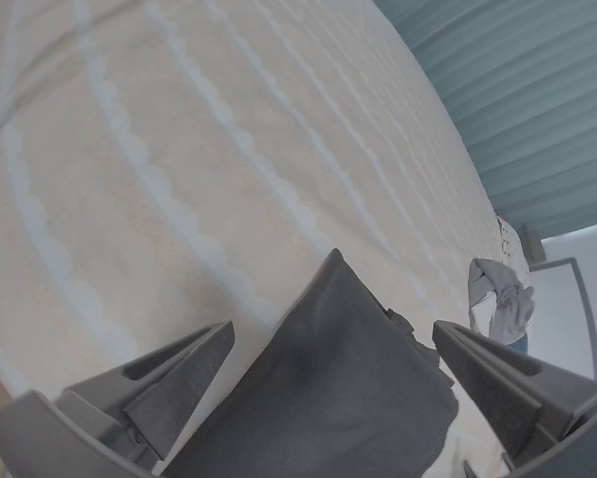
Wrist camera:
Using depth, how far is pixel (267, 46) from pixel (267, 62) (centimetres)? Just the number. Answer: 3.2
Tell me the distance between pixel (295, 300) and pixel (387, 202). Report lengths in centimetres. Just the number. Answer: 18.4
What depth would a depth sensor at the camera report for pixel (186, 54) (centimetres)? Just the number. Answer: 14.8
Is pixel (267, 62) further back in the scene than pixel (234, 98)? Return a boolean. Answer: True
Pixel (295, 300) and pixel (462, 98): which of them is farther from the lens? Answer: pixel (462, 98)
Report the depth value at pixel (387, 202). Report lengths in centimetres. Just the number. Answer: 26.8
